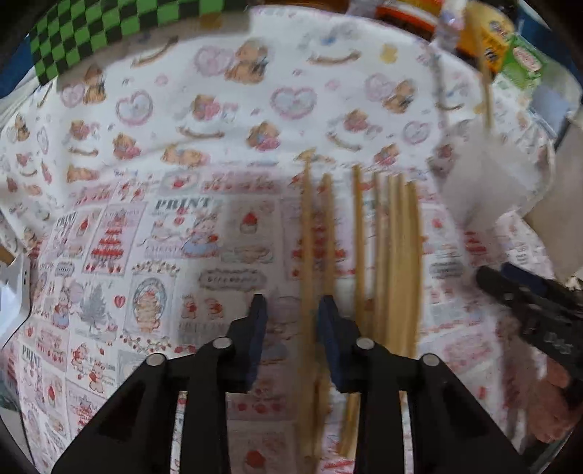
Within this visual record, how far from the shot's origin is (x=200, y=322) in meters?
0.123

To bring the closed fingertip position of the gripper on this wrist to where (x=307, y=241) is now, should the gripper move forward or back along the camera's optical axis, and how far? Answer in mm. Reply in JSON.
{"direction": "forward", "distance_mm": 30}

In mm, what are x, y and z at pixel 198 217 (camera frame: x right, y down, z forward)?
(-72, -20, 164)

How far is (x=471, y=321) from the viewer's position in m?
0.132

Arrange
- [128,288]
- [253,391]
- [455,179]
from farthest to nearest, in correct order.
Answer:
[455,179]
[128,288]
[253,391]

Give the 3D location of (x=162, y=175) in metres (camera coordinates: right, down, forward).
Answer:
(-0.125, -0.066, 0.186)

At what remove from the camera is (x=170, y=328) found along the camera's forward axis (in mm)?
118

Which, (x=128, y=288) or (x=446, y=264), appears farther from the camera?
(x=446, y=264)

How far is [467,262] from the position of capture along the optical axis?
0.534ft

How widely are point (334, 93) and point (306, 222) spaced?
109mm

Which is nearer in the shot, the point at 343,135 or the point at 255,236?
the point at 255,236

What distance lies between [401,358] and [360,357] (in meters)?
0.017

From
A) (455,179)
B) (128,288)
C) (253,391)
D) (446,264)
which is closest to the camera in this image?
(253,391)

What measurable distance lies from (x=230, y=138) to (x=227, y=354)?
0.559ft

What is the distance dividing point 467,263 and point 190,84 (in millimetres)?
280

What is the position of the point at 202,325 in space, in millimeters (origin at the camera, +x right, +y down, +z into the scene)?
(-53, 50, 122)

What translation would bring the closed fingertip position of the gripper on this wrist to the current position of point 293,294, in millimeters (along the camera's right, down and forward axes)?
(2, -3, 8)

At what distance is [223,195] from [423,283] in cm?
17.7

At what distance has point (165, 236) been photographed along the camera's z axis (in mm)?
153

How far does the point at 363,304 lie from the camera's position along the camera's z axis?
138 millimetres

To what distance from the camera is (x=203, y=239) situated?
15.4 centimetres

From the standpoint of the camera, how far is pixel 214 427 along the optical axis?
40mm

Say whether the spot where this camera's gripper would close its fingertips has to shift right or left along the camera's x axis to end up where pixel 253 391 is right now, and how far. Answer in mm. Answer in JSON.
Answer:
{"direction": "left", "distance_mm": 20}

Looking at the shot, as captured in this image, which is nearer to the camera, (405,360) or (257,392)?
(405,360)

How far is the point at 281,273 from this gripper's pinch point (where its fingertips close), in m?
0.022

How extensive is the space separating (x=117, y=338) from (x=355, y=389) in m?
0.146

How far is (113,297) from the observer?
0.399ft
